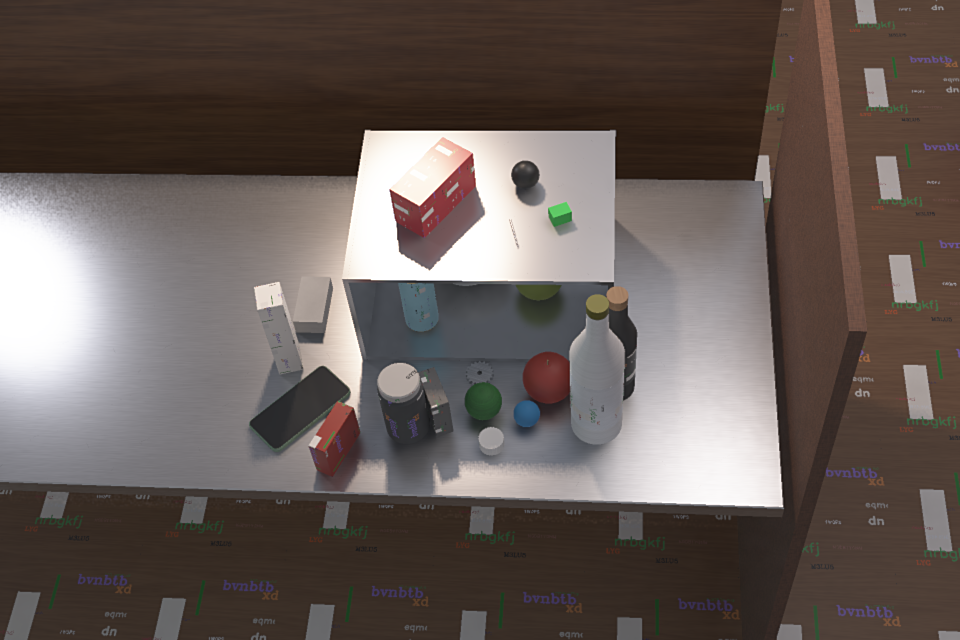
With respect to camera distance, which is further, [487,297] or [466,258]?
[487,297]

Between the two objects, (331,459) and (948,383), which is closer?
(331,459)

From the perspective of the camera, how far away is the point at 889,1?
3.612 meters

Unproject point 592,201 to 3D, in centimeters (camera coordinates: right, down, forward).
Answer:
(16.6, -17.5, 196.4)

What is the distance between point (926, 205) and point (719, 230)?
4.024 feet

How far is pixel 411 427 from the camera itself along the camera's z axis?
1942 mm

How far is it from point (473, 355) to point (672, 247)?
383mm

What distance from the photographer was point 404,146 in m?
2.054

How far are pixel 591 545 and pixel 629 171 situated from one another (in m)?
0.789

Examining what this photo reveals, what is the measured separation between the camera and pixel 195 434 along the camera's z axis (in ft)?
6.625

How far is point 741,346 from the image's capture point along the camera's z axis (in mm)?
2045

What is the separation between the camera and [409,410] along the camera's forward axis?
190.6 cm

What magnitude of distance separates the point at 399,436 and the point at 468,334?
21.7 centimetres

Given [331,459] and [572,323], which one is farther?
[572,323]

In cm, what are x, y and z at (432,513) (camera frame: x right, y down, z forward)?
(-10.0, 40.8, 280.1)

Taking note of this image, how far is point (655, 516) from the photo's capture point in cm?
276.2

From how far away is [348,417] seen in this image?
193.7cm
